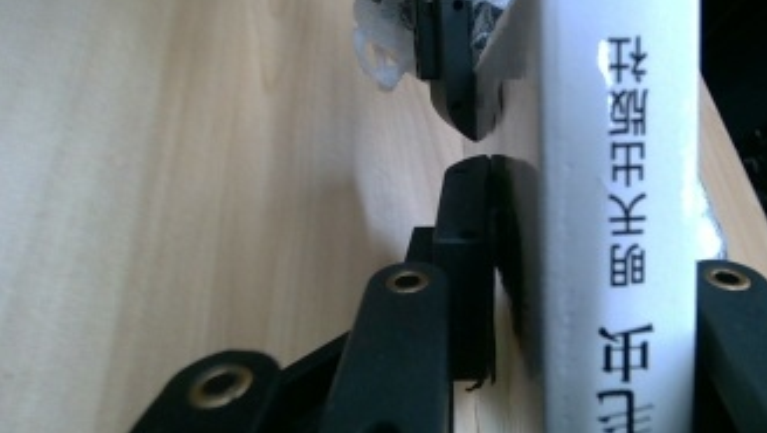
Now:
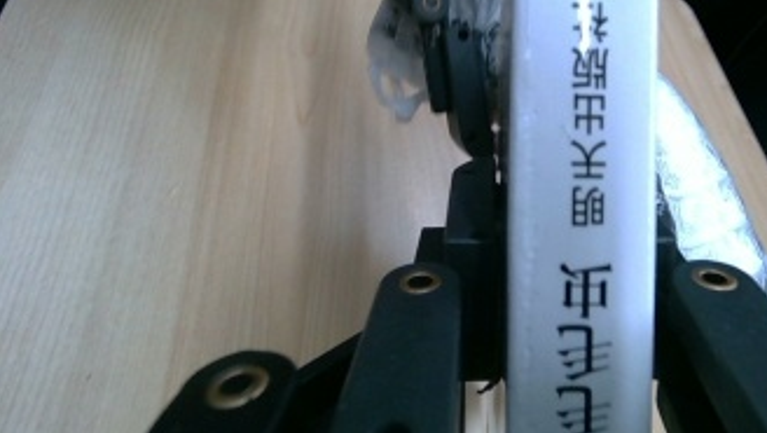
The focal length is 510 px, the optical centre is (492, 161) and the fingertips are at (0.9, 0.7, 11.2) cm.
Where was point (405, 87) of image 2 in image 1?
[390, 56]
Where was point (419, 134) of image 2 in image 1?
[400, 106]
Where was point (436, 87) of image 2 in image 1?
[425, 56]
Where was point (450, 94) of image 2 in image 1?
[439, 64]
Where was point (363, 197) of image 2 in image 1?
[336, 175]
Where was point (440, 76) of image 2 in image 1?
[431, 44]
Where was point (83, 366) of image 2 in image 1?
[1, 363]
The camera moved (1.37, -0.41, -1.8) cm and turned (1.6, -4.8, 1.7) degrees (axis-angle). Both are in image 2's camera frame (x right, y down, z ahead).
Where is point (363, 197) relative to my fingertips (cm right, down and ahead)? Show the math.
Same point in image 1: (336, 175)
Lens distortion: small
With the camera's turn undone = (336, 175) rotated by (-1.6, 4.8, -1.7) degrees = (382, 193)
Disparity in x = 382 − 363 = 19 px
Pixels from centre = 382 − 492 = -110 px
Depth = (focal length × move right − pixels from centre × move ahead) / disparity = (510 × 1.37 − (-110) × (-1.8)) / 19 = (698.7 − 198) / 19 = 500.7 / 19 = 26.4 cm
Right of the camera = (x − centre x) × depth / focal length = (363 − 492) × 26.4 / 510 = -6.7 cm
Down from the camera = (y − centre y) × depth / focal length = (197 − 161) × 26.4 / 510 = 1.9 cm
Offset = (right, down, depth) − fingertips = (-6.7, 1.9, 26.4) − (0.9, 0.7, 11.2) = (-7.6, 1.2, 15.2) cm
Would the fingertips close on that exact spot? no
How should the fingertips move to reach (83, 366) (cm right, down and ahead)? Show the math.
Same point in image 1: (1, 363)
Lens distortion: small, but the shift is too small to rely on once the turn is undone
Estimated depth ≈ 16.9 cm
Right of the camera ≈ -13.7 cm
Down from the camera ≈ 6.9 cm
Offset = (right, down, depth) − fingertips = (-13.7, 6.9, 16.9) − (0.9, 0.7, 11.2) = (-14.6, 6.2, 5.7) cm
Would the fingertips close on that exact spot? no
